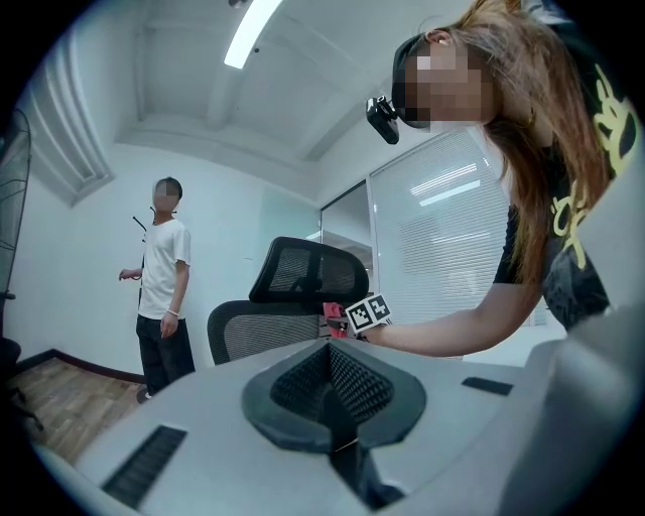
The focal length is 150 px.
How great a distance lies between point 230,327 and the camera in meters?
0.311

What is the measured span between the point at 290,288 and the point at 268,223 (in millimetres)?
1559

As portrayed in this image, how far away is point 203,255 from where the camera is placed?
4.185ft

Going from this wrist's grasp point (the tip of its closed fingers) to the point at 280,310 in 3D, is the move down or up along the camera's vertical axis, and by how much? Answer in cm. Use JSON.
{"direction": "down", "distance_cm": 9.8}

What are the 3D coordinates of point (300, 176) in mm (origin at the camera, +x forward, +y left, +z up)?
(2314, 384, 1344)

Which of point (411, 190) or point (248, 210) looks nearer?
point (411, 190)

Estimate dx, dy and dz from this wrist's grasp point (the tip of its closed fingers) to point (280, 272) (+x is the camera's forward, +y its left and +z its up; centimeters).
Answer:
(23.8, 11.0, 2.0)

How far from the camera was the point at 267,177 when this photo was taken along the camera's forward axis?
1.916 metres

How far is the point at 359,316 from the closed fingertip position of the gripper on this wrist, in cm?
26.7

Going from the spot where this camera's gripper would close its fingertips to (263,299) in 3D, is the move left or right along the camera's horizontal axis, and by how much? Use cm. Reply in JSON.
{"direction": "left", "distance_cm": 14.7}

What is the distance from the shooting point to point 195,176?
4.231 ft

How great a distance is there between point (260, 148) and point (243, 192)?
97.0cm

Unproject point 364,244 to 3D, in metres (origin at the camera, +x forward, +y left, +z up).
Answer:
(1.539, -0.414, 0.145)

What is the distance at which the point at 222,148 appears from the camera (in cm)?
157.3

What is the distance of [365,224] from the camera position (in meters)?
1.559

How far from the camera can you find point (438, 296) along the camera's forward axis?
0.893 metres

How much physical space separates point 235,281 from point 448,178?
2.116 metres

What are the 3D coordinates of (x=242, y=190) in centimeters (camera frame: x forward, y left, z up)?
(161.3, 98.2, 81.1)

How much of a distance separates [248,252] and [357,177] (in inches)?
60.14

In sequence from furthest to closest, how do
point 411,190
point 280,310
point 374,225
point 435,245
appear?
point 374,225, point 411,190, point 435,245, point 280,310

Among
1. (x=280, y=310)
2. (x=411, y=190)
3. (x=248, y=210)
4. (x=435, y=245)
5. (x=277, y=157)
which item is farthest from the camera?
(x=277, y=157)

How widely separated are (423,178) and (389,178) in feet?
1.166

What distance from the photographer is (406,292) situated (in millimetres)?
1088

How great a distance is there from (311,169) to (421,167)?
76.54 inches

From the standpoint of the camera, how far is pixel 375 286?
51.27 inches
